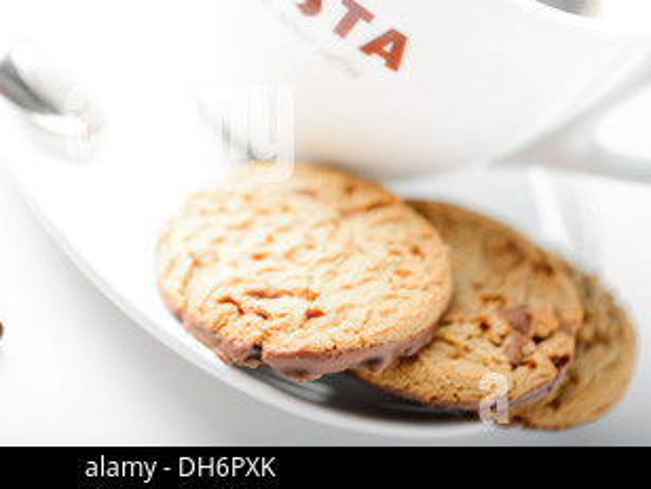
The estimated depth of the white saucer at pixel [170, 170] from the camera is 0.376 m.
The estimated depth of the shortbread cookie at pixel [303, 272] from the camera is 0.346 m.
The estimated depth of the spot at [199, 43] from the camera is 0.373 m.
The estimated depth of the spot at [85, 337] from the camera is 0.367 m.
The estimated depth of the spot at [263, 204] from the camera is 0.361 m.
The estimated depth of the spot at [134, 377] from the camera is 0.367 m.
